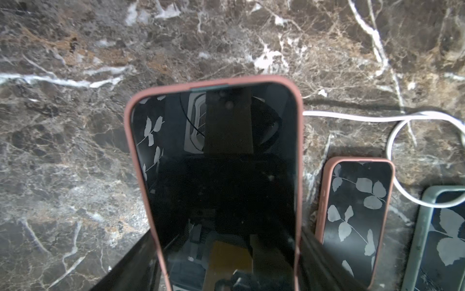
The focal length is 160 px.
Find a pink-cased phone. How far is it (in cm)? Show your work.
Position in the image: (357, 179)
Edges: (318, 212), (384, 224)
Size in pixels = √((384 - 318)² + (224 - 212)²) = 67 px
Real size ≈ 7.5 cm
Depth = focal length × real size / size in pixels = 160 × 7.5 / 67 = 17.9 cm
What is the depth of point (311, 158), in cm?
16.8
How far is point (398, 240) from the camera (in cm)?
19.6
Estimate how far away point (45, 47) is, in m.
0.127
